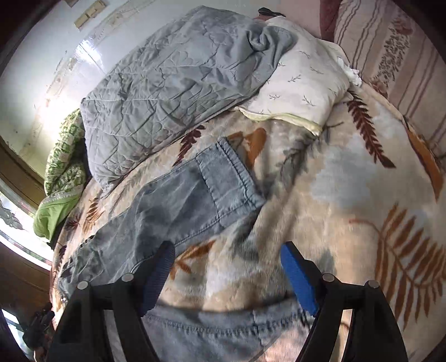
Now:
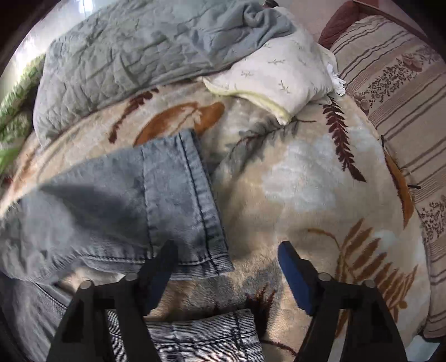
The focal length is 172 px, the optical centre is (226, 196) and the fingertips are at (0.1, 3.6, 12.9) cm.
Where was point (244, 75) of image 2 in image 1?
[272, 98]
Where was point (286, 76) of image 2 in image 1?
[307, 90]
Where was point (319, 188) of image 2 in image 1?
[355, 185]
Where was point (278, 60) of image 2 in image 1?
[295, 76]
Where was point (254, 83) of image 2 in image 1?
[283, 104]
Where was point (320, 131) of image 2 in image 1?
[349, 131]
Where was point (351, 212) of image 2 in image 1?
[386, 198]
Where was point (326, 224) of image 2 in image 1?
[365, 214]
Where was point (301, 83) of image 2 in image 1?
[321, 93]
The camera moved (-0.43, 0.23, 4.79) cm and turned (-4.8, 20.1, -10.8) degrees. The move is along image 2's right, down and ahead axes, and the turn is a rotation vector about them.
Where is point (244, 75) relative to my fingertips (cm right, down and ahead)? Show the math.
Match in image 1: (272, 98)
Lens distortion: too large to triangulate
Depth ≈ 22.1 cm
Right of the camera ≈ 2.9 cm
Down from the camera ≈ -19.2 cm
Offset = (right, down, depth) - fingertips = (2.9, -19.2, 22.1) - (0.1, 3.6, 12.9) = (2.8, -22.8, 9.2) cm
Would the fingertips close on that exact spot? no
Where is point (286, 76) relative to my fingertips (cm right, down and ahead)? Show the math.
Match in image 1: (307, 90)
Lens distortion: too large to triangulate
Depth ≈ 19.0 cm
Right of the camera ≈ 8.6 cm
Down from the camera ≈ -17.1 cm
Offset = (right, down, depth) - fingertips = (8.6, -17.1, 19.0) - (0.1, 3.6, 12.9) = (8.5, -20.7, 6.1) cm
Would the fingertips close on that exact spot? no
